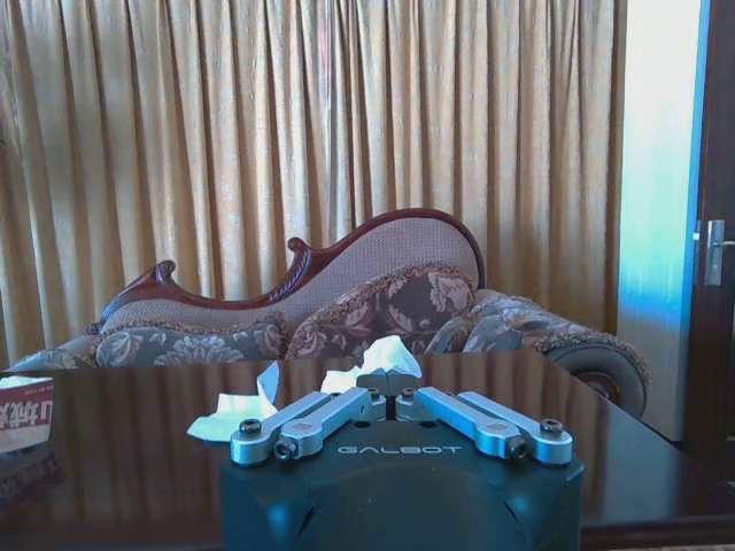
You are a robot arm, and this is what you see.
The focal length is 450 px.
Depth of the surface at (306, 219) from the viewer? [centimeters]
239 cm.
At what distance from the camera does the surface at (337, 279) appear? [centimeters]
190 cm.
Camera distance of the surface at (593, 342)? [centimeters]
113 cm.
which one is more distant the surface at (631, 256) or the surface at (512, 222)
The surface at (512, 222).
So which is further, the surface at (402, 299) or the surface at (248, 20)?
The surface at (248, 20).
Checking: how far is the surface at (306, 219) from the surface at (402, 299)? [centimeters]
93 cm.
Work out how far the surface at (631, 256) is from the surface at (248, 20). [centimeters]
222 cm.
